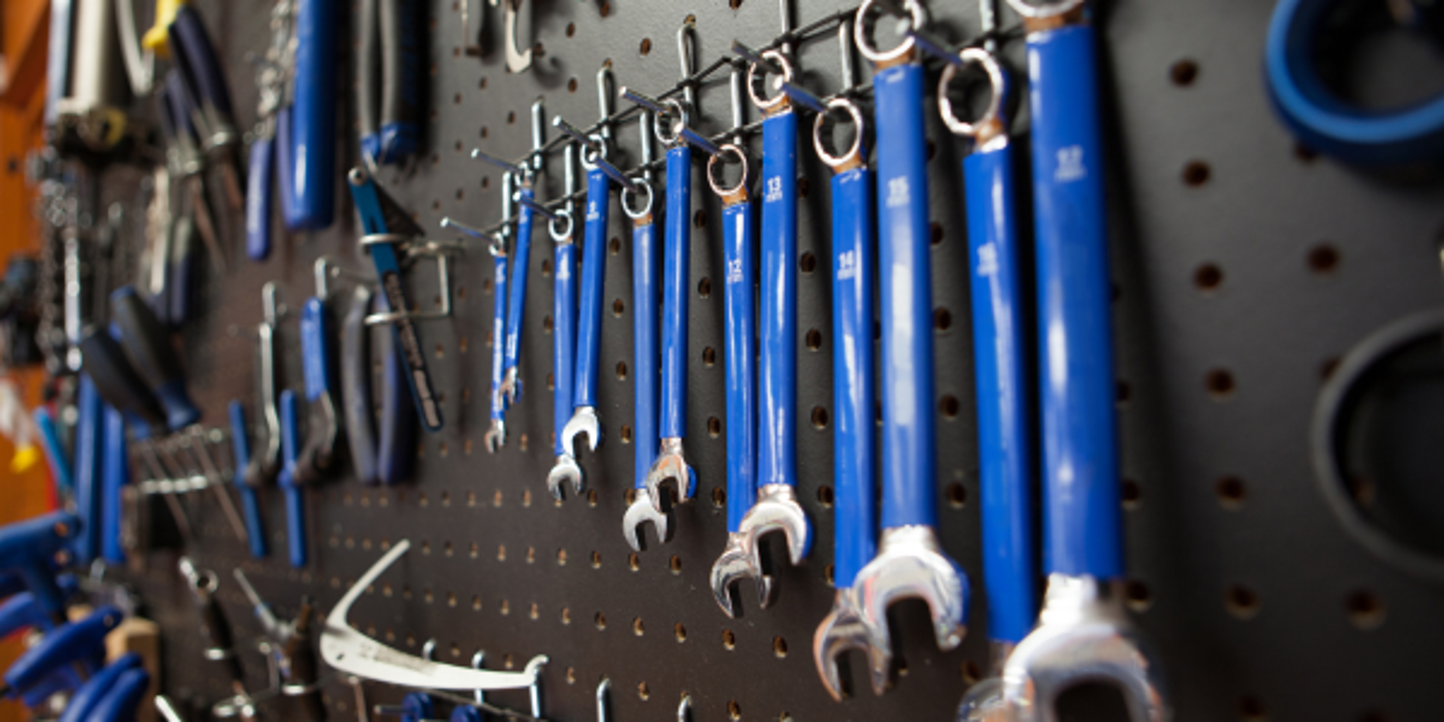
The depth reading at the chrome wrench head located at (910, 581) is 24.5 cm.
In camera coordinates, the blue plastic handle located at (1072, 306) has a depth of 22.0 cm.
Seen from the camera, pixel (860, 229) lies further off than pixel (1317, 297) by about 5.2 cm.
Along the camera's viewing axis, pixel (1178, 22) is 23.9 cm out.
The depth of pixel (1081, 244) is 22.0 cm.
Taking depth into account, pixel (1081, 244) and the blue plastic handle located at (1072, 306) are 1.5 cm apart.
